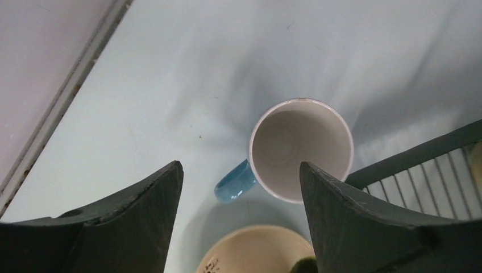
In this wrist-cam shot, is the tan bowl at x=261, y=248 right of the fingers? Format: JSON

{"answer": true}

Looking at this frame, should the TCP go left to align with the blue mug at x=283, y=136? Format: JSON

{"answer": false}

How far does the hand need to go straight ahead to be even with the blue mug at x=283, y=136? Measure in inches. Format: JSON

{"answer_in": 3.9}

